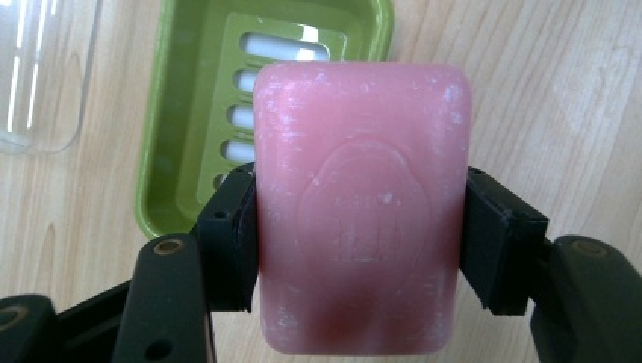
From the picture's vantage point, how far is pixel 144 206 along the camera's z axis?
0.468 feet

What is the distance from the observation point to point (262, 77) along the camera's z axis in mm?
68

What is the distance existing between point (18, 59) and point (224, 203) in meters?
0.193

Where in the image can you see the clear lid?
(46, 68)

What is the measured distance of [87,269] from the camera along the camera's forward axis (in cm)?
19.3

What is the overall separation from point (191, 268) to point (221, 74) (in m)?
0.117

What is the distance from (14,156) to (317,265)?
213 mm

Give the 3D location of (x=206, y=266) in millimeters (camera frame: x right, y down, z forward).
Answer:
(-24, 18, 68)

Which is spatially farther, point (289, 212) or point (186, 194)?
point (186, 194)

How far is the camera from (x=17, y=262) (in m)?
0.200

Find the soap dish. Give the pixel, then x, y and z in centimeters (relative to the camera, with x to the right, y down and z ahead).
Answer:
[188, 114], at (-6.2, -3.1, 15.2)

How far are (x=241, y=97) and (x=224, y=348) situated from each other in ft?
0.462

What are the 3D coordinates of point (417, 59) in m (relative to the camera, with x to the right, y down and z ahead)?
(0.046, -0.058, 0.156)

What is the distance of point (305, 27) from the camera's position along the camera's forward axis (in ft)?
0.500

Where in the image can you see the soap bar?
[362,204]

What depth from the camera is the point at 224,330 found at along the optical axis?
7.34 inches

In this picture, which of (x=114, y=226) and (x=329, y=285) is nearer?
(x=329, y=285)

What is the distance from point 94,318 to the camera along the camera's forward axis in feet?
0.203

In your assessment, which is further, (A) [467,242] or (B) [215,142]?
(B) [215,142]

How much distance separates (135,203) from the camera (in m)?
0.142
